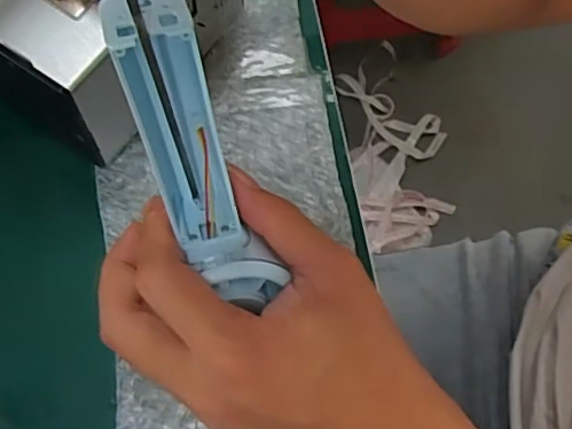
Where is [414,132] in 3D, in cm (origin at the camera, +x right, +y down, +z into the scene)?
(23.2, -14.8, 115.6)

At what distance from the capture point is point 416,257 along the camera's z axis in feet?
1.70

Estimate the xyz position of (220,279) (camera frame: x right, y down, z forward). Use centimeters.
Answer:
(-2.5, 2.5, 24.6)

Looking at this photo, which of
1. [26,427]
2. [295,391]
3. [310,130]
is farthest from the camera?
[310,130]

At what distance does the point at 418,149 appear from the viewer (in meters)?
1.14

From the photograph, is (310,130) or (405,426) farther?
(310,130)

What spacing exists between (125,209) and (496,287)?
0.28 metres

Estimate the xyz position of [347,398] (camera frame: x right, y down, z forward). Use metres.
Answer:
(0.023, 0.068, 0.237)

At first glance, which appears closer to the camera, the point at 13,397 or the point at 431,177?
the point at 13,397

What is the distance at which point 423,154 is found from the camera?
114.5cm

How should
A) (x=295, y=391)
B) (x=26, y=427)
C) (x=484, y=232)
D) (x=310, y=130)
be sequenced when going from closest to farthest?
(x=295, y=391) < (x=26, y=427) < (x=310, y=130) < (x=484, y=232)

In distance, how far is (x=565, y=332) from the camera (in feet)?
1.14

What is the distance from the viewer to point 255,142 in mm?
342

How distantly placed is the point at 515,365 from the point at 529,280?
0.08 meters

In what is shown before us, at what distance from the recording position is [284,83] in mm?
358

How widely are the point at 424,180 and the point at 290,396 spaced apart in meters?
0.94

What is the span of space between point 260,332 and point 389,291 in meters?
0.27

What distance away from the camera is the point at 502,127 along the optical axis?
3.767ft

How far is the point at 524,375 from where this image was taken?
395 mm

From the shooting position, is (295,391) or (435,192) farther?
(435,192)

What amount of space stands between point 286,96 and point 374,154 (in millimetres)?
811

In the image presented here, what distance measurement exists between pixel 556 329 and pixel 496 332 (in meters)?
0.09

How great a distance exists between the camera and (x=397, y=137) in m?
1.16
